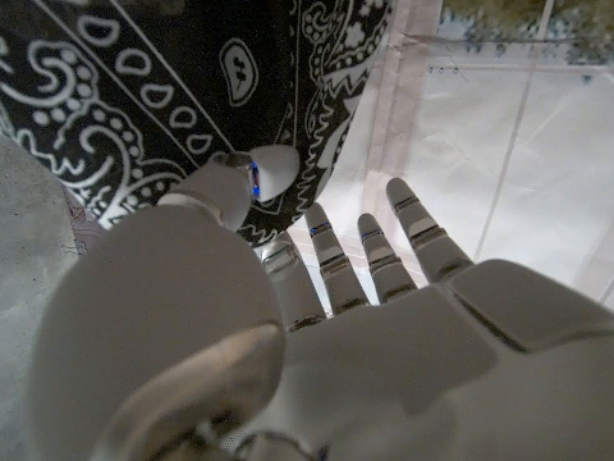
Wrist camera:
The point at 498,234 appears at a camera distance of 0.244 metres.
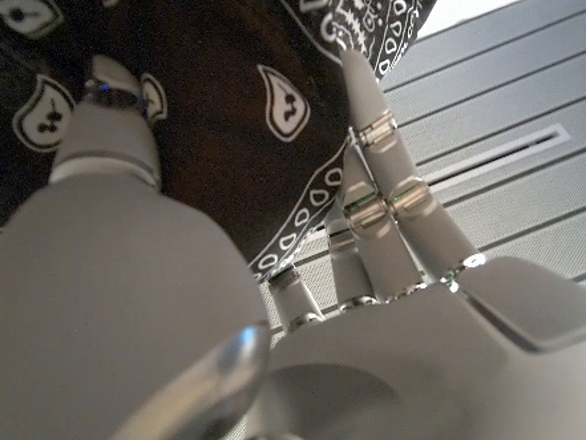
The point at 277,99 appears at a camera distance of 0.088 metres.
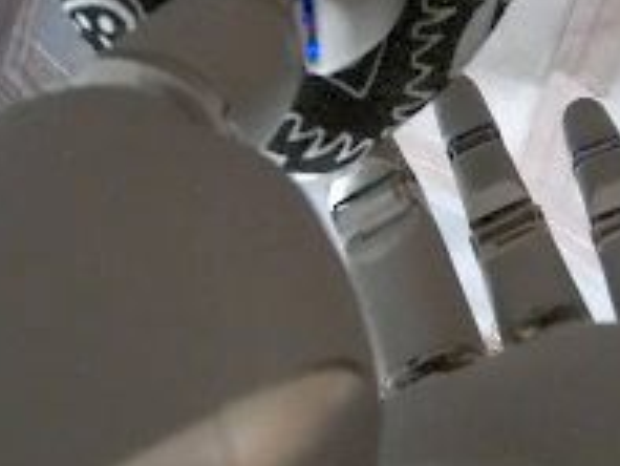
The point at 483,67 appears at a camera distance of 0.396 metres.
